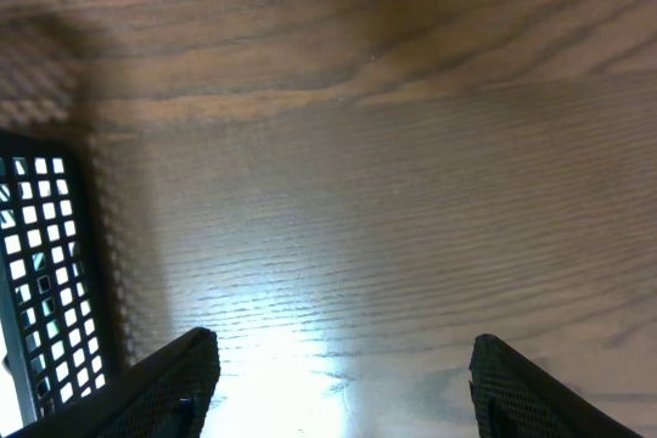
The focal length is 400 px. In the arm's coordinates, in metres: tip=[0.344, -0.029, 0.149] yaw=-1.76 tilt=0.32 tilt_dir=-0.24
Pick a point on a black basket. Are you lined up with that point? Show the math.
Black basket: pixel (22, 206)
Going straight down, the gripper lands at: (339, 245)
Error right in the image ≈ -0.157 m
Error up in the image ≈ 0.029 m
Image right, in the arm's axes = (cos(yaw), sin(yaw)) = (cos(-1.76), sin(-1.76)) = (-0.188, -0.982)
Image up, in the arm's axes = (-sin(yaw), cos(yaw)) = (0.982, -0.188)
Move = error right × image right + error up × image up = -0.157 × (-0.188, -0.982) + 0.029 × (0.982, -0.188) = (0.058, 0.149) m
New position = tip + move = (0.344, -0.029) + (0.058, 0.149) = (0.402, 0.120) m
Distance to move = √(0.058² + 0.149²) = 0.160 m
Lined up (within 0.02 m)? 0.160 ≥ 0.02, so no
